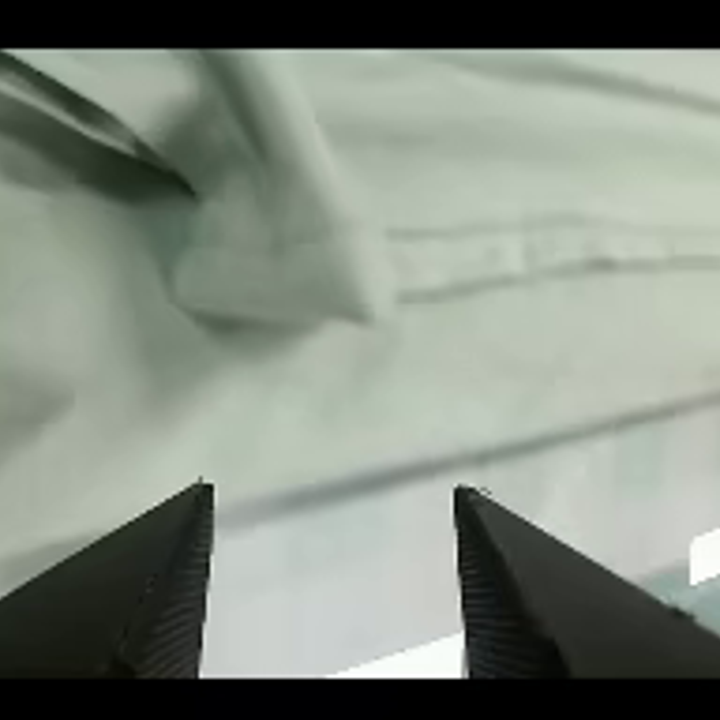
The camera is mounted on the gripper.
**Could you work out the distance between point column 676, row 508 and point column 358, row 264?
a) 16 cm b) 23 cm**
b

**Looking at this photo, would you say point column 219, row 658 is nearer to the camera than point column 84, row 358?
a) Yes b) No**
b

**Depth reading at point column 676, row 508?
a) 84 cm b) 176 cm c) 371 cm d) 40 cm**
d

